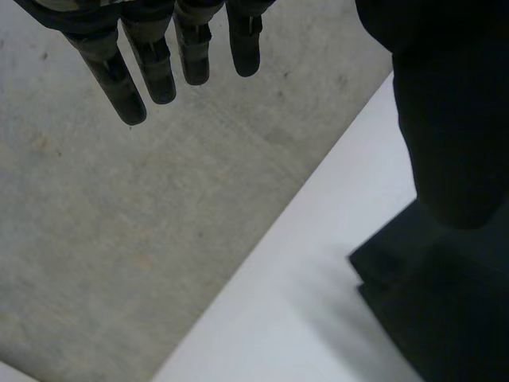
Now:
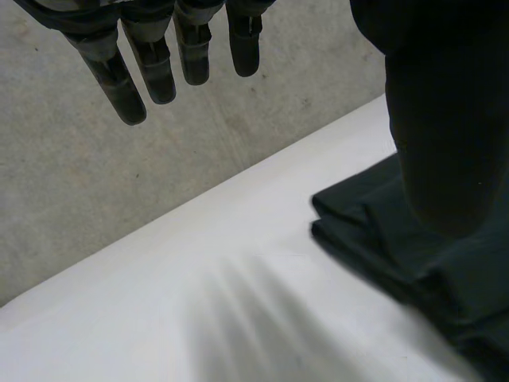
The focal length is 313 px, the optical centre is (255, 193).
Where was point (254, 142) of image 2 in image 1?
[303, 147]
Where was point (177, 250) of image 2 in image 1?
[280, 309]
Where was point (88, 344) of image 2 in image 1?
out of view
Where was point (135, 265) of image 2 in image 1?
[241, 340]
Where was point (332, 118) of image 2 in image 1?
[377, 84]
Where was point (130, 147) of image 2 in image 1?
[182, 209]
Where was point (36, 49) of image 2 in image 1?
[59, 154]
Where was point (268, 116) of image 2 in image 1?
[307, 114]
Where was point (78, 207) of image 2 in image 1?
[157, 289]
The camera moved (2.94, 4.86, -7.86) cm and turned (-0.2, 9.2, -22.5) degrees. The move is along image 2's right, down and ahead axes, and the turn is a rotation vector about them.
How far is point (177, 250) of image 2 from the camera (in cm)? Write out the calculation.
Match in image 1: (280, 309)
Lens distortion: small
Without the rotation = (280, 309) rotated by (0.2, -9.2, 22.5) degrees = (184, 300)
Shift in y = 300 - 250 = 50 px
Pixels from centre = 300 - 193 = 107 px
Depth = (focal length * move down - pixels from centre * move ahead) / shift = (313 * 4.86 - 107 * (-7.86)) / 50 = (1521.18 - (-841.02)) / 50 = 2362.2 / 50 = 47.2 cm
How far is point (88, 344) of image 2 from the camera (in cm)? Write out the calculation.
Match in image 1: out of view, so can't triangulate
Depth ~ 33.1 cm
